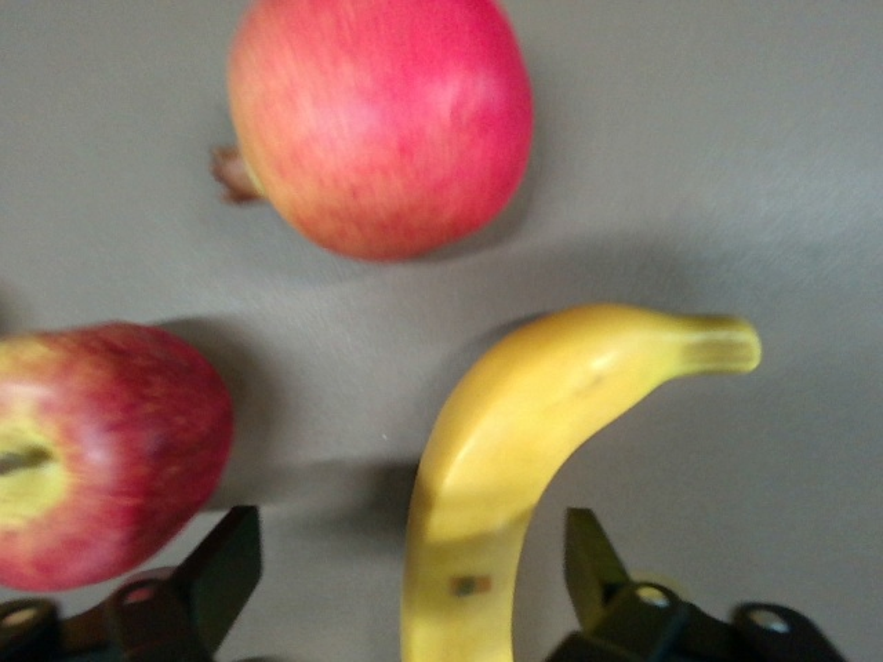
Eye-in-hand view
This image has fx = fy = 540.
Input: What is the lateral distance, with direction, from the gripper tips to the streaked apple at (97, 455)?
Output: 7.2 centimeters to the left.
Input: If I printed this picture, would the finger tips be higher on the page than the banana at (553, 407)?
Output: No.
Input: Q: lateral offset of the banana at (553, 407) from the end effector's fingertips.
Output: 4.0 centimeters to the right.
